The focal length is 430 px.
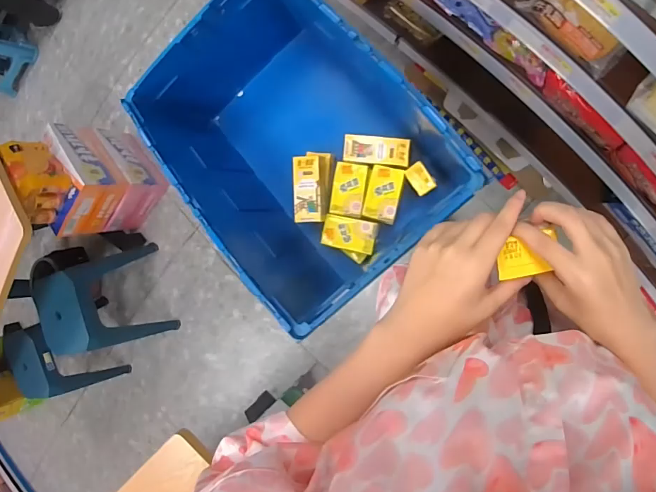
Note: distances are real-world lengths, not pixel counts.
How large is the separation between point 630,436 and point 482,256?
0.569ft

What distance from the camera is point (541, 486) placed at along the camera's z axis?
191 millimetres

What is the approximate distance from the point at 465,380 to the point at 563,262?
125 mm

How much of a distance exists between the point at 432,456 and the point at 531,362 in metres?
0.10

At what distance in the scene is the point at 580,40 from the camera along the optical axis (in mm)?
511

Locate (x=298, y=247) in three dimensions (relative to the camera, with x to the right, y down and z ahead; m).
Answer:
(-0.065, 0.004, 0.948)

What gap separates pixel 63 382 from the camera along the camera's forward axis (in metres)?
1.62

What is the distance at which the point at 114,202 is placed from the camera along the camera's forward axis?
4.863 feet

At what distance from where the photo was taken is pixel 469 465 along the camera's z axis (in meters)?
0.20

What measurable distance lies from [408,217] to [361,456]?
2.063 ft

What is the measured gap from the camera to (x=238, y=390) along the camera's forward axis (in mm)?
1741

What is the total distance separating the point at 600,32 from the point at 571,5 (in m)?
0.06

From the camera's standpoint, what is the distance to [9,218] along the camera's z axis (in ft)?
3.19

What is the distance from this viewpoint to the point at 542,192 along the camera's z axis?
1.23 metres

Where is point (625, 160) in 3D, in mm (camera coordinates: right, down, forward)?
(613, -168, 728)

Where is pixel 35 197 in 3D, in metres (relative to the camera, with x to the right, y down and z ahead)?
(-0.948, -0.139, 1.158)

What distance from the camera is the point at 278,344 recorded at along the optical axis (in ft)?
5.54

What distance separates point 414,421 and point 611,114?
591 mm
